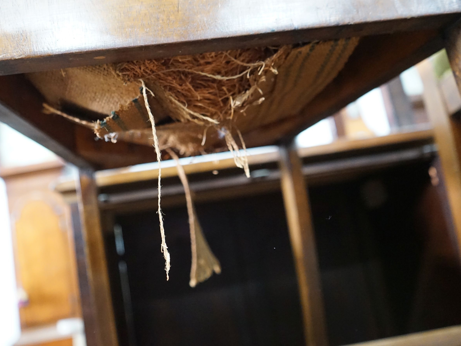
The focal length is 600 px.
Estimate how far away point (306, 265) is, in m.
0.867
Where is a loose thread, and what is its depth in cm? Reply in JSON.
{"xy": [158, 160], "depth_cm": 52.2}
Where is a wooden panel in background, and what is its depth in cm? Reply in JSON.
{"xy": [42, 246], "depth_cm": 164.4}
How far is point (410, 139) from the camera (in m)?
1.049
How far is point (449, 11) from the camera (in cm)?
47.2
